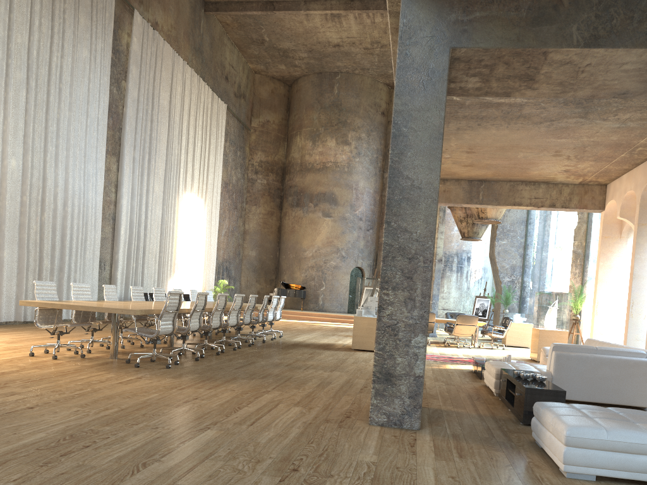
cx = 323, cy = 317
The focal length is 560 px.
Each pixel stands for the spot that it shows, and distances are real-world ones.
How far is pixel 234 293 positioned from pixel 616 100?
2090 centimetres

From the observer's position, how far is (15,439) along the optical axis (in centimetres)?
369

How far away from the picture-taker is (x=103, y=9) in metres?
14.0

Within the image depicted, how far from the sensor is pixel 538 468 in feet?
12.8

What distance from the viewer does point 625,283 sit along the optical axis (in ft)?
78.9

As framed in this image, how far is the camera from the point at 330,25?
70.5 feet

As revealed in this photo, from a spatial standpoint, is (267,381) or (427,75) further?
(267,381)

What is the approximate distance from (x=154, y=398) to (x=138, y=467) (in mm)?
2065

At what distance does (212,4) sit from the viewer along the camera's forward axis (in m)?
20.4

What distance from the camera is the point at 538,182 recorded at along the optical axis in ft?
39.0

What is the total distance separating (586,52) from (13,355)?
7.47 m

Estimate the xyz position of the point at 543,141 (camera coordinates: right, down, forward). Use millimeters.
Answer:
(3557, -2851, 8970)

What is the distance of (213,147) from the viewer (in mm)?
21868

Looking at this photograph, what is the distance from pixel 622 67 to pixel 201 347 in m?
7.65

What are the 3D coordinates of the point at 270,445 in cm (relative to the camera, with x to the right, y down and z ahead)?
(-38, 92, 399)

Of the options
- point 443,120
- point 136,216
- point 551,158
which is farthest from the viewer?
point 136,216

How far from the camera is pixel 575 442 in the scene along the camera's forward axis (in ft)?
12.1

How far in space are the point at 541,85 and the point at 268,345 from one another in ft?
24.3

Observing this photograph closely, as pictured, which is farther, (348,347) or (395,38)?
(348,347)

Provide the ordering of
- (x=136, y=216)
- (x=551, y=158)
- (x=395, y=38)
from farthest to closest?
(x=136, y=216) > (x=551, y=158) > (x=395, y=38)

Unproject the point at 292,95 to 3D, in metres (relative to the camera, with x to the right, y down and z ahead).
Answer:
(-1.55, -11.06, 27.59)

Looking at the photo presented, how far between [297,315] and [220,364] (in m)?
16.2

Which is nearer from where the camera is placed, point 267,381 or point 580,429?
point 580,429
